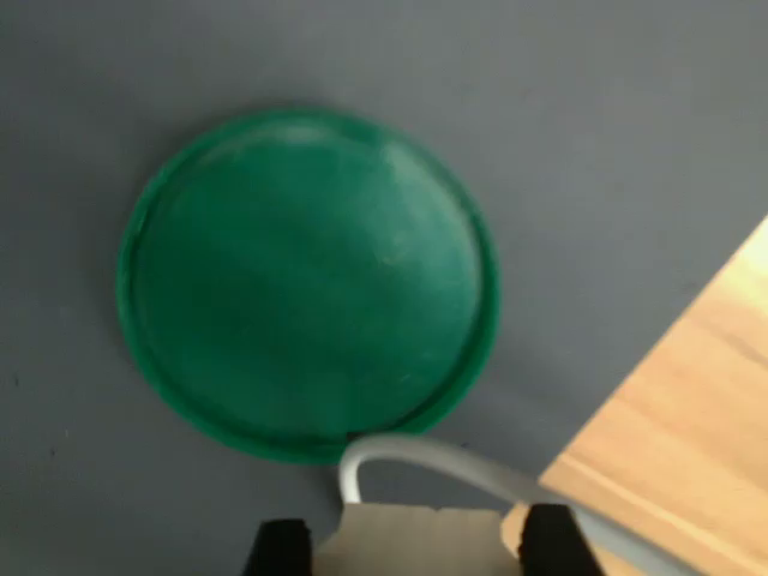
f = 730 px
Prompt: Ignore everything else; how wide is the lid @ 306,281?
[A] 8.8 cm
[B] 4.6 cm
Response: [A] 8.8 cm

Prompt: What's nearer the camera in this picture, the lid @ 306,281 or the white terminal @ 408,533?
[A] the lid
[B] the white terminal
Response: [B] the white terminal

